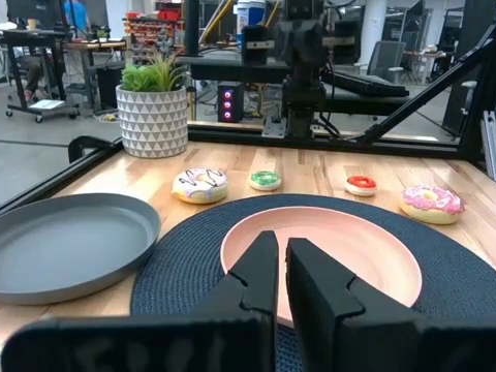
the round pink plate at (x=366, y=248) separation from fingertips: 0.304 m
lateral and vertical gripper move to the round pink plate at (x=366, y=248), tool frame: 0.117 m to the right, 0.140 m down
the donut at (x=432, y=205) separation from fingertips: 0.444 m
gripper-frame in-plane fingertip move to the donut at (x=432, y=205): 0.244 m to the right, 0.129 m down
